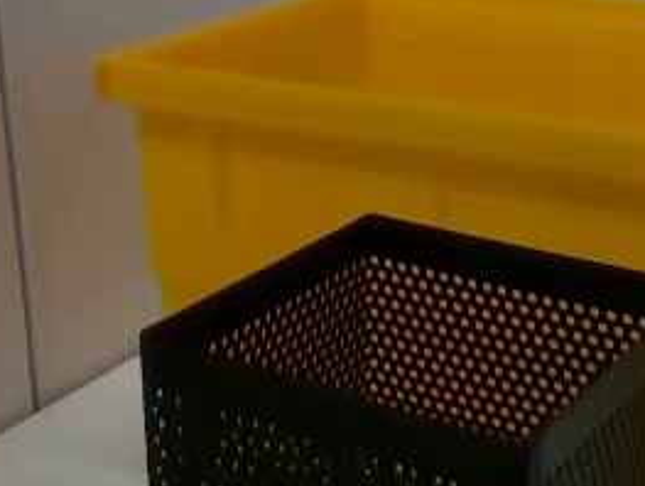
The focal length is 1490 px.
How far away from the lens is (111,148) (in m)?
0.47

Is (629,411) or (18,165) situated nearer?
(629,411)

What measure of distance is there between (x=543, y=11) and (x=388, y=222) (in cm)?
17.6

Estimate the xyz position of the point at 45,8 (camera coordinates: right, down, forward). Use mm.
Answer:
(-79, -67, 439)

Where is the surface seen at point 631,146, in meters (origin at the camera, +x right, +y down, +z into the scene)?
(0.064, -0.020, 0.308)

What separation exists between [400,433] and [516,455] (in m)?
0.02

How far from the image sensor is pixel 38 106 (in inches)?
17.47

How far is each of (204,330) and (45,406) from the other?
0.746ft

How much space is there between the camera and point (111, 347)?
491 millimetres

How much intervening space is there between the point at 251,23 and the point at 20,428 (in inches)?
5.54

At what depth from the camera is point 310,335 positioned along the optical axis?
11.17 inches

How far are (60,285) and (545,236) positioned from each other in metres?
0.19

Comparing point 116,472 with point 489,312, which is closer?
point 489,312

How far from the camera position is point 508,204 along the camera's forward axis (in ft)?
1.09

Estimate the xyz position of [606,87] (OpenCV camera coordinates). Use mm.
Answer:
(85, -47, 445)

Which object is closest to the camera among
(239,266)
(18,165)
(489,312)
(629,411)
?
(629,411)

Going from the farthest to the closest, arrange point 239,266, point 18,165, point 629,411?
point 18,165 → point 239,266 → point 629,411

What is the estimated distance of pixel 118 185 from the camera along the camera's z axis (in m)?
0.48

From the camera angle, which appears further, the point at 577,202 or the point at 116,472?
the point at 116,472

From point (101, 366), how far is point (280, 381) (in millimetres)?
270

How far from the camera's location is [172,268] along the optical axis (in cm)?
39.3

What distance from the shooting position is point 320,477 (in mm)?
230

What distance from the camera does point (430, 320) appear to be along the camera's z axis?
0.29m
